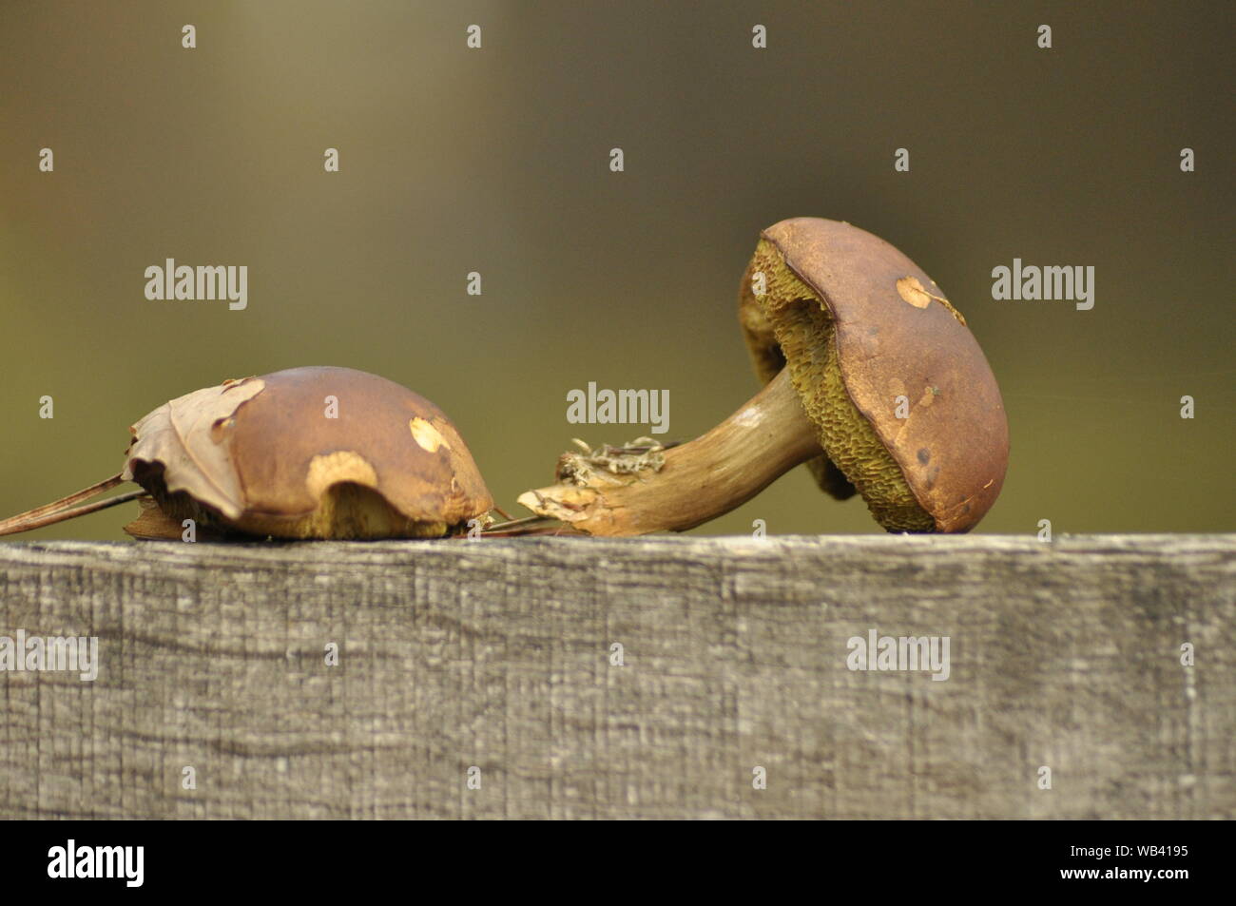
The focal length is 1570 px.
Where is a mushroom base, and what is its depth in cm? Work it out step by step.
Location: (685, 472)
Edges: (536, 513), (814, 427)
Size in pixels = √((814 − 536)² + (513 − 427)²) = 291 px
Real size ≈ 6.8 cm
Distance = focal length × real size / size in pixels = 1570 × 6.8 / 291 = 36.7 cm
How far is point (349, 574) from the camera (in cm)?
31.0
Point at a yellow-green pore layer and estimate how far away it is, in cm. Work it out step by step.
Location: (824, 390)
Edges: (755, 248), (903, 530)
Size in pixels = √((903 − 755)² + (530 − 248)²) = 318 px
Real size ≈ 7.0 cm
Distance = focal length × real size / size in pixels = 1570 × 7.0 / 318 = 34.6 cm
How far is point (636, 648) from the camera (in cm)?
30.7
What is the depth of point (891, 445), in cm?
32.6
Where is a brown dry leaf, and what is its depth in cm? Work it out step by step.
Location: (194, 444)
Edges: (185, 491), (206, 387)
Size in pixels = √((206 − 185)² + (491 − 387)²) = 106 px
Real size ≈ 2.1 cm
Distance = focal length × real size / size in pixels = 1570 × 2.1 / 106 = 31.1 cm
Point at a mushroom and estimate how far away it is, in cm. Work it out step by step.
Location: (820, 403)
Edges: (527, 507), (975, 344)
Size in pixels = √((975 − 527)² + (507 − 344)²) = 477 px
Real size ≈ 10.4 cm
Distance = focal length × real size / size in pixels = 1570 × 10.4 / 477 = 34.2 cm
